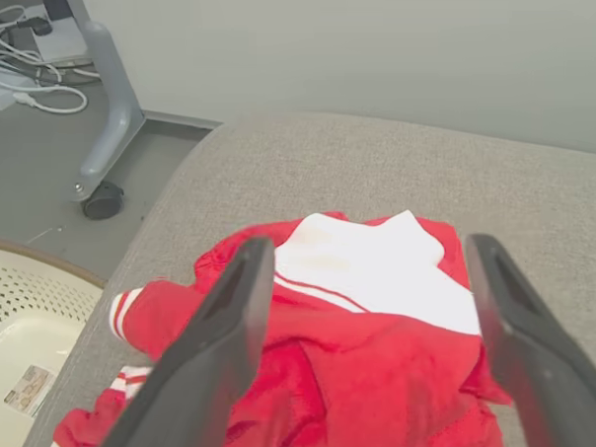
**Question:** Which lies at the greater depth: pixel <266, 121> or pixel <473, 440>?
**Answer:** pixel <266, 121>

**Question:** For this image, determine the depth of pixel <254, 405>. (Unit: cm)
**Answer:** 18.5

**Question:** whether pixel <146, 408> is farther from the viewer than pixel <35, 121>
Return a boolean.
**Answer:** False

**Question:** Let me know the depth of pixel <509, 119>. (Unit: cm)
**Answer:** 66.2

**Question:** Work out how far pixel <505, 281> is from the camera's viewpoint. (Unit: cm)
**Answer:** 8.2

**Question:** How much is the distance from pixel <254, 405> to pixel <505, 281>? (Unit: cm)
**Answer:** 12.9

